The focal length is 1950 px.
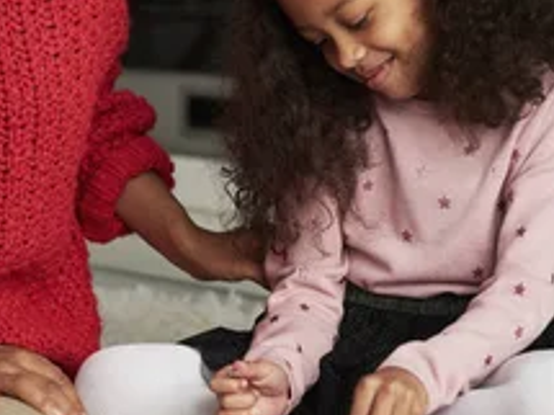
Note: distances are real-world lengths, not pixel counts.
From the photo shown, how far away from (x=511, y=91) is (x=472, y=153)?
3.3 inches

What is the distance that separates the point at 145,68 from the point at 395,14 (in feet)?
6.62

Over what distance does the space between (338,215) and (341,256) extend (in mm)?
42

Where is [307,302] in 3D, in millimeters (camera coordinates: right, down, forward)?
(30, 93, 1905)

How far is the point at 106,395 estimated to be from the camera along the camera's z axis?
1.89 metres

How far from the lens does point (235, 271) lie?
2.01 metres

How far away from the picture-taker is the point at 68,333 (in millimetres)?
1994

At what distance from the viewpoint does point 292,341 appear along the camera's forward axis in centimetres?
185

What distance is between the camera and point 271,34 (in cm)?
193

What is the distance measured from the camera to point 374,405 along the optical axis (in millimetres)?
1665

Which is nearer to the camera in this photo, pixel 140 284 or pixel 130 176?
pixel 130 176

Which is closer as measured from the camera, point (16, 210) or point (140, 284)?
point (16, 210)

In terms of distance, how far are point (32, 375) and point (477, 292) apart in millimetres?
441

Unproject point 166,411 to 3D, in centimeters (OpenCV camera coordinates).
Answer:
(-11, 20, 188)

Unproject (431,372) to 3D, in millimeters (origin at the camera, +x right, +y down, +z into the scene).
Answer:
(137, 146, 1730)

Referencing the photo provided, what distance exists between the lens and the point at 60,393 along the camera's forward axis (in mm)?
1788

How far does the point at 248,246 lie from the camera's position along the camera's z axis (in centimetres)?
200

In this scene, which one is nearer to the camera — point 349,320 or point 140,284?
point 349,320

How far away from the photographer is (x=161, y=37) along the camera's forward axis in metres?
3.80

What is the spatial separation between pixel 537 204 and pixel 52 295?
509mm

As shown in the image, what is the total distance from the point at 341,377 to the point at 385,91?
0.92ft
